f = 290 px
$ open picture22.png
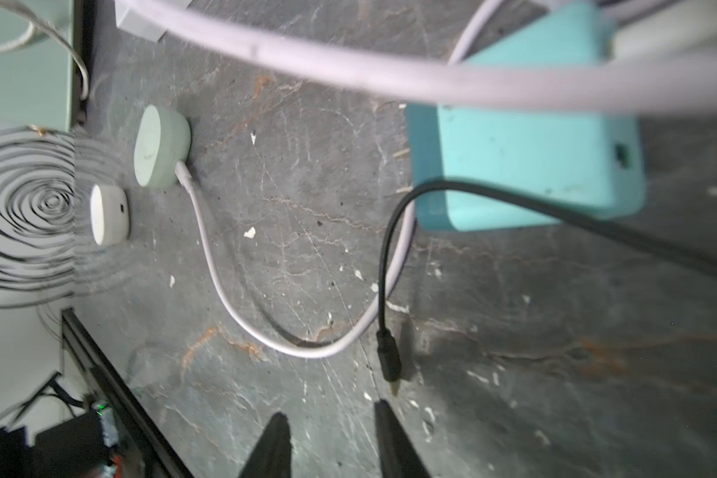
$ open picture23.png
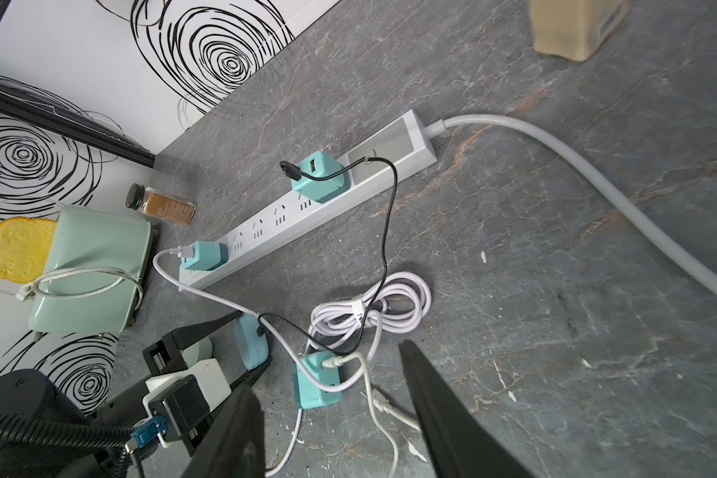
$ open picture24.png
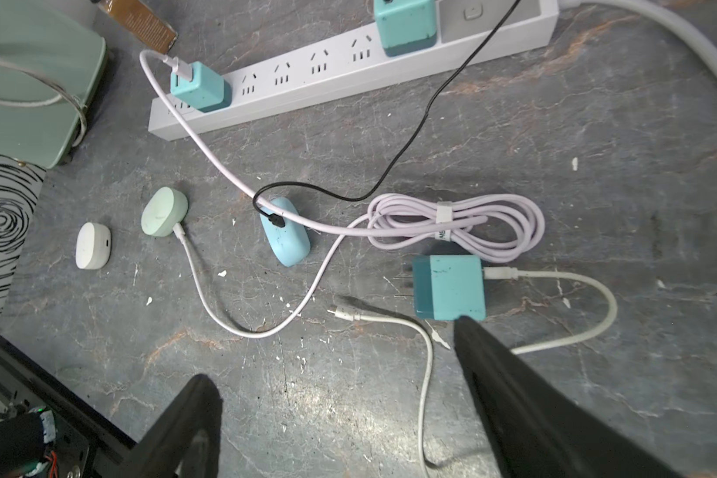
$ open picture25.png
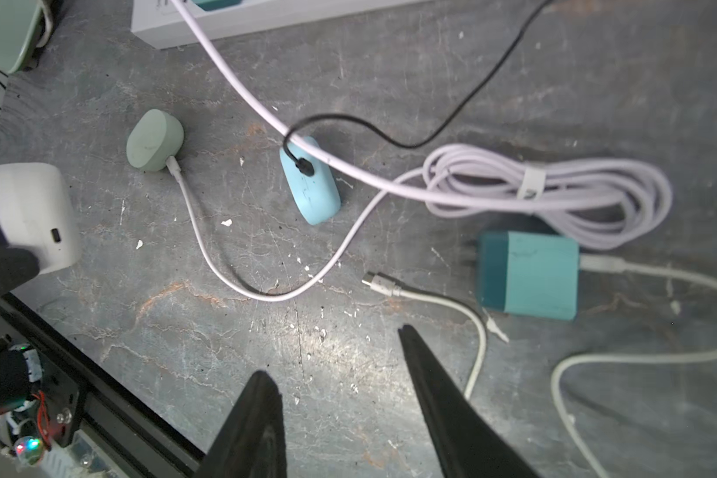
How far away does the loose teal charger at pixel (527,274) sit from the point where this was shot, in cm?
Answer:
17 cm
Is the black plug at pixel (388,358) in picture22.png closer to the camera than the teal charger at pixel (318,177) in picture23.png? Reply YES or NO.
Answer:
YES
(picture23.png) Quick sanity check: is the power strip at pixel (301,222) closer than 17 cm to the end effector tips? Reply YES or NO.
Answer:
NO
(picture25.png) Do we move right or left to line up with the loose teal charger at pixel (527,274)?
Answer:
right
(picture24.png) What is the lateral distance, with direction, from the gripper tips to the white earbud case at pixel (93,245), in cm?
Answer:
left by 32 cm
